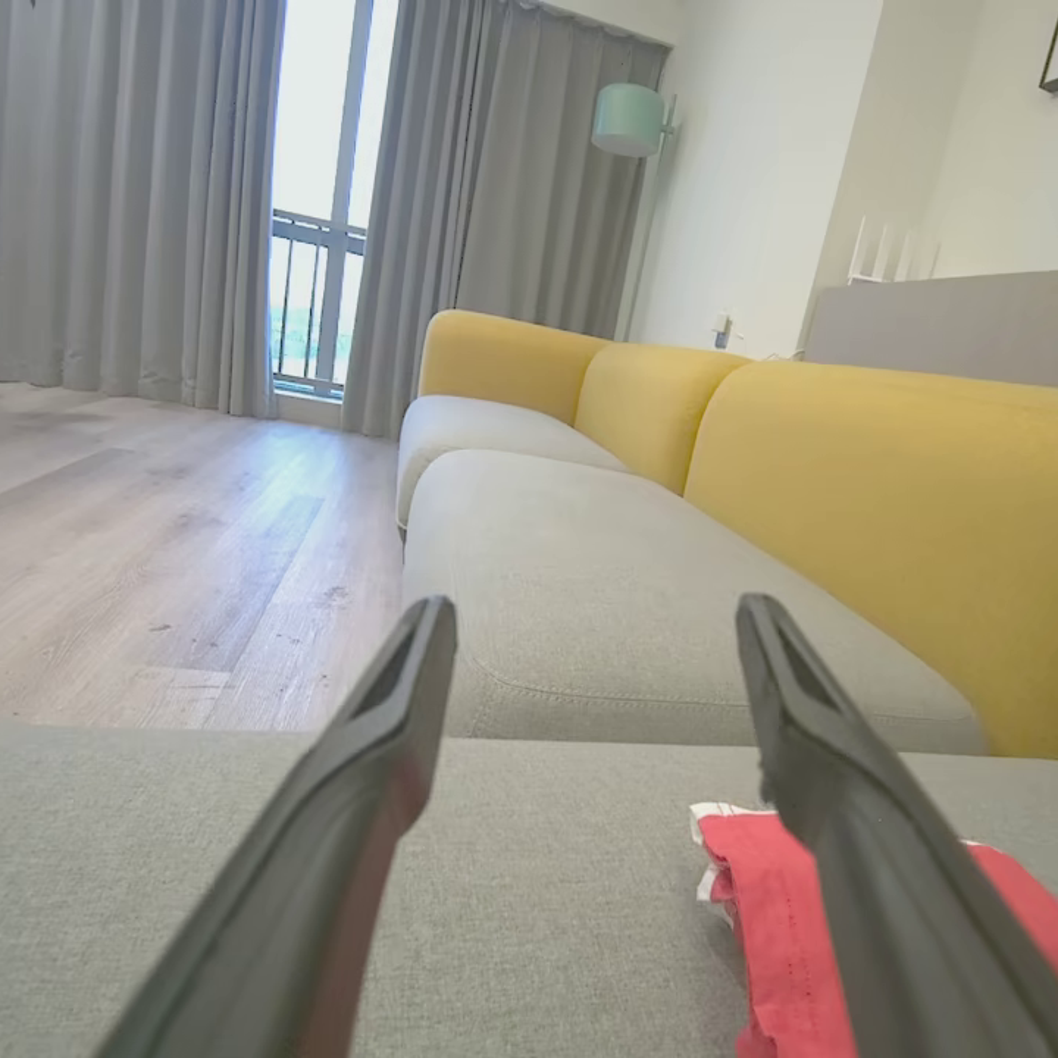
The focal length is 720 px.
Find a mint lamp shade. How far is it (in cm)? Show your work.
Position in the image: (632, 118)
Edges: (594, 115), (669, 125)
Size in the image = sqrt((669 - 594)**2 + (125 - 115)**2) = 76 px
Real size ~ 31.5 cm
Distance = focal length * real size / size in the image = 720 * 31.5 / 76 = 298.4 cm
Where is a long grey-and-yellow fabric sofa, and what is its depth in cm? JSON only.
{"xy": [592, 587], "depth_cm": 76.6}
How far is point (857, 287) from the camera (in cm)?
170.1
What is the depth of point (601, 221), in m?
3.504
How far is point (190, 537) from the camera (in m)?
1.691
